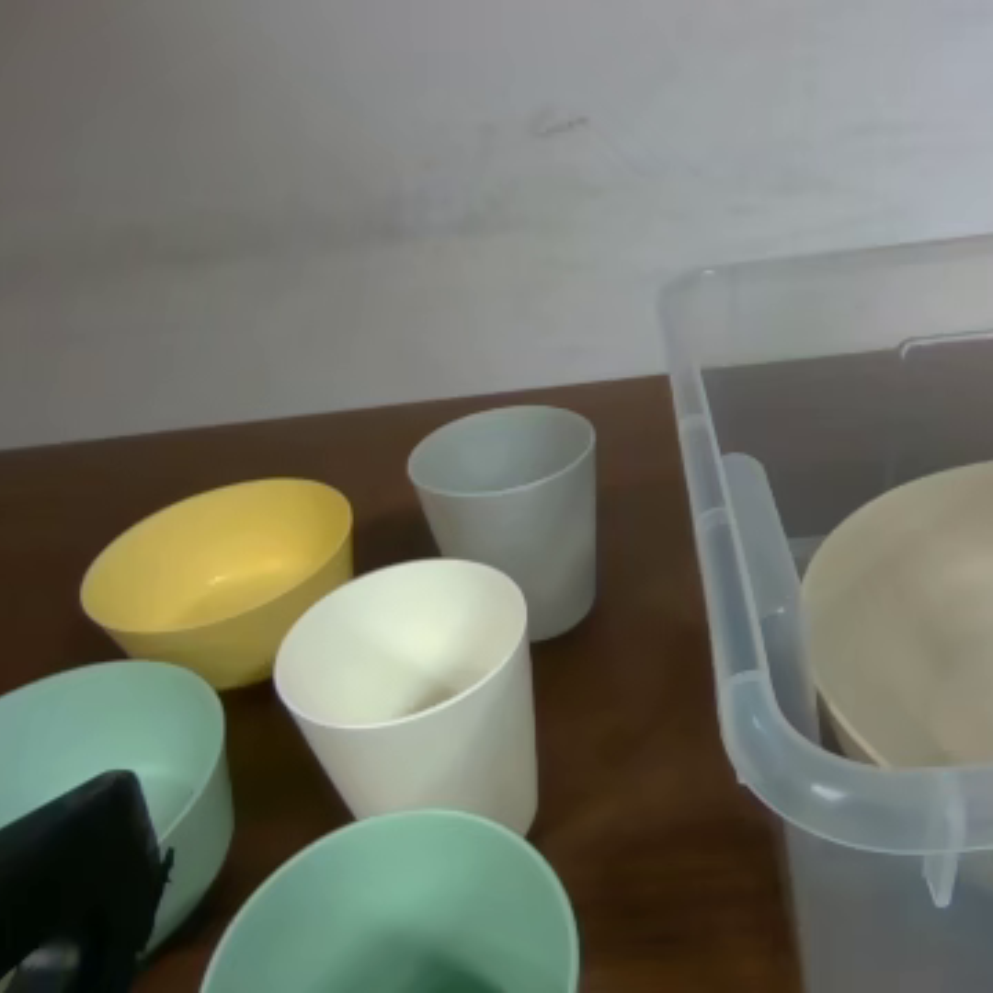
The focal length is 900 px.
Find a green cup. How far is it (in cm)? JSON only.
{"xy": [415, 906], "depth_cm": 21.4}
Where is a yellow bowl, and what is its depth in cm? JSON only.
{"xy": [199, 583], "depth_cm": 44.4}
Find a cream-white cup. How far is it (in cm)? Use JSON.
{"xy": [404, 657], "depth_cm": 30.9}
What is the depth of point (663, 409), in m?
0.569
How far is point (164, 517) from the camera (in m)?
0.436
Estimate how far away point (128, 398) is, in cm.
63.7
